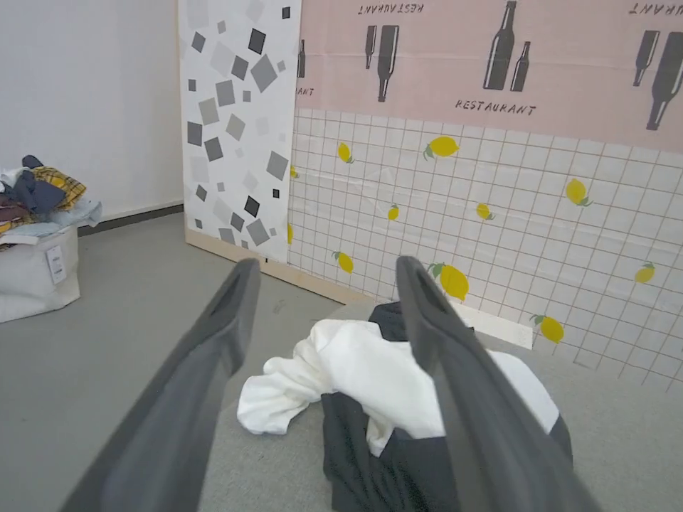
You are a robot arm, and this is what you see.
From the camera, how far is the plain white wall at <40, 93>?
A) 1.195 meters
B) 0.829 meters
A
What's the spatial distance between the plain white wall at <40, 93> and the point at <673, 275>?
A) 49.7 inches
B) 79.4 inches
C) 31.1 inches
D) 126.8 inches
B
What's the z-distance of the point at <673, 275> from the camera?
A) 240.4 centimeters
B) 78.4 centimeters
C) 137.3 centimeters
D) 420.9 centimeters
B
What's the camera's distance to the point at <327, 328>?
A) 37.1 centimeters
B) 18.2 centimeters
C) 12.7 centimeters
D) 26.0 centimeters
A
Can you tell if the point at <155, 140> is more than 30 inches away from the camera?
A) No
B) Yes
B
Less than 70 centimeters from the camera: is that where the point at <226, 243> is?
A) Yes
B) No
B
